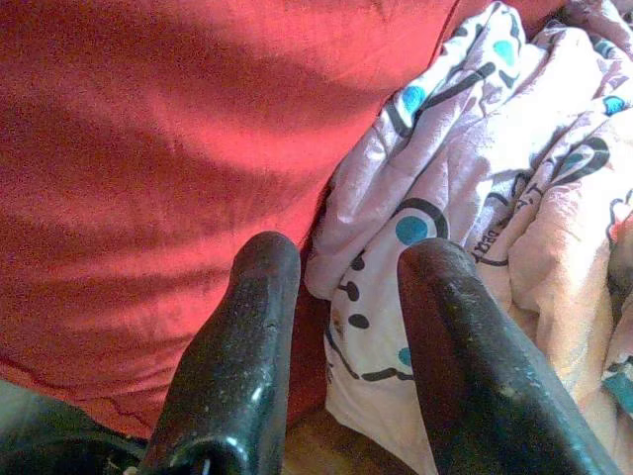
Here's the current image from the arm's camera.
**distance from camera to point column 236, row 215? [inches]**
Looks like 7.7 in.

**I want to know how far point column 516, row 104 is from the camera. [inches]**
About 13.9 in from the camera.

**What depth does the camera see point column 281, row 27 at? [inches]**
4.7 in, roughly.

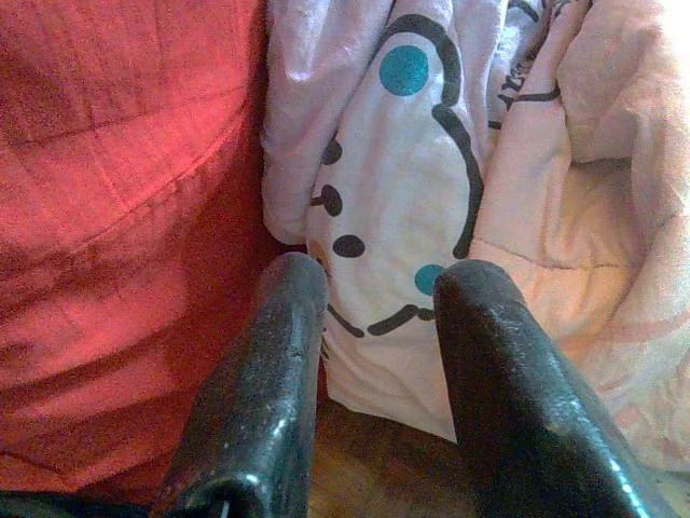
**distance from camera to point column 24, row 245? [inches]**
Looks like 6.3 in.

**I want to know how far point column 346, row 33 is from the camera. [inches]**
About 9.8 in from the camera.

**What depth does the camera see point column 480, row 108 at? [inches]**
9.7 in, roughly.

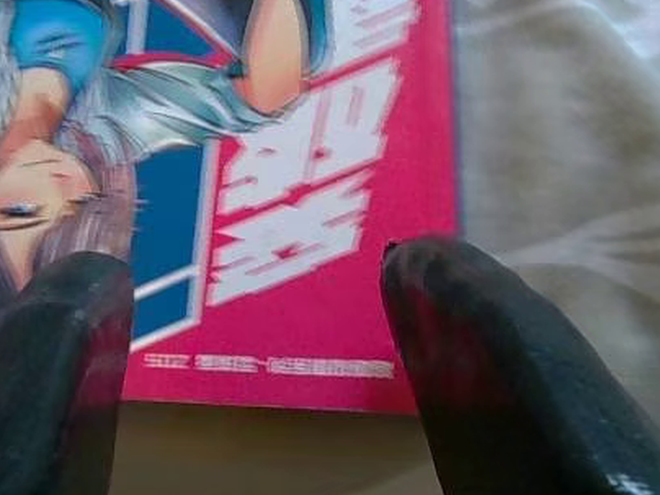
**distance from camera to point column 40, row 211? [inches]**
Looks like 5.5 in.

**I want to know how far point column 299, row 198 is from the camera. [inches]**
About 5.4 in from the camera.

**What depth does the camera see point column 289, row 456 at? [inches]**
5.4 in, roughly.

